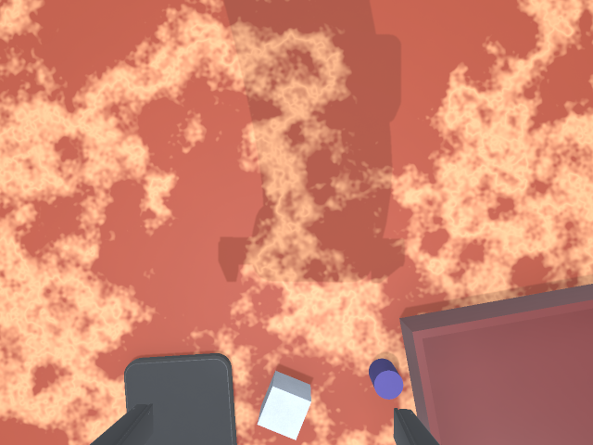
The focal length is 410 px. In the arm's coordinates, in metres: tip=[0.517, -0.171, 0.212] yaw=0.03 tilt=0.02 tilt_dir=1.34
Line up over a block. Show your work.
Block: at (284, 405)
Going straight down, the gripper lands at: (287, 320)
Gap right in the picture ≈ 0.000 m
Gap up in the picture ≈ -0.045 m
Picture right, in the arm's axes = (cos(yaw), sin(yaw)) = (cos(0.03), sin(0.03)) = (1.000, 0.030)
Picture up, in the arm's axes = (-sin(yaw), cos(yaw)) = (-0.030, 1.000)
Move = gap right × picture right + gap up × picture up = 0.000 × (1.000, 0.030) + (-0.045) × (-0.030, 1.000) = (0.001, -0.045) m
Target = tip + move = (0.517, -0.171) + (0.001, -0.045) = (0.518, -0.216) m
Length of the move = √(0.001² + (-0.045)²) = 0.045 m
Lined up before the move (within 0.02 m)? 0.045 ≥ 0.02, so no
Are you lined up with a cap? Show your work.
Cap: at (385, 378)
Going straight down, the gripper lands at: (287, 320)
Gap right in the picture ≈ 0.062 m
Gap up in the picture ≈ -0.030 m
Picture right, in the arm's axes = (cos(yaw), sin(yaw)) = (cos(0.03), sin(0.03)) = (1.000, 0.030)
Picture up, in the arm's axes = (-sin(yaw), cos(yaw)) = (-0.030, 1.000)
Move = gap right × picture right + gap up × picture up = 0.062 × (1.000, 0.030) + (-0.030) × (-0.030, 1.000) = (0.063, -0.028) m
Target = tip + move = (0.517, -0.171) + (0.063, -0.028) = (0.580, -0.199) m
Length of the move = √(0.063² + (-0.028)²) = 0.069 m
Lined up (within 0.02 m)? 0.069 ≥ 0.02, so no
